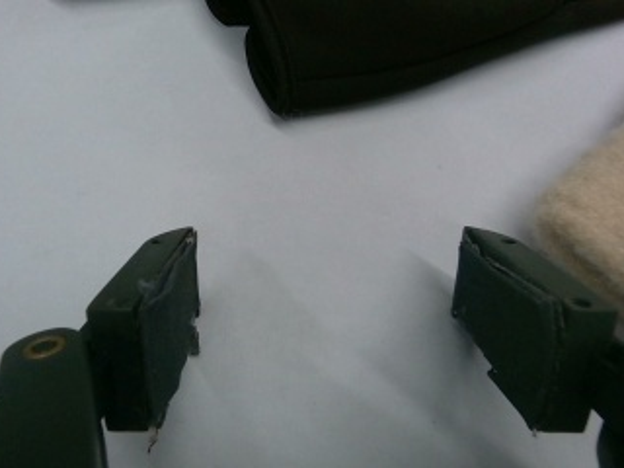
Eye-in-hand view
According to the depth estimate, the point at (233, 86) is 14.7 cm from the camera.
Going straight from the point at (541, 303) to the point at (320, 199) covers 7.1 cm.
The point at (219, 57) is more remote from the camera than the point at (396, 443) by 5.9 cm.
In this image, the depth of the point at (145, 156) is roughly 13.1 cm.
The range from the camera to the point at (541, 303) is 6.5 cm.
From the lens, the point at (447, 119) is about 14.3 cm away.
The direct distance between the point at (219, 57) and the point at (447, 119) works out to 8.4 cm.
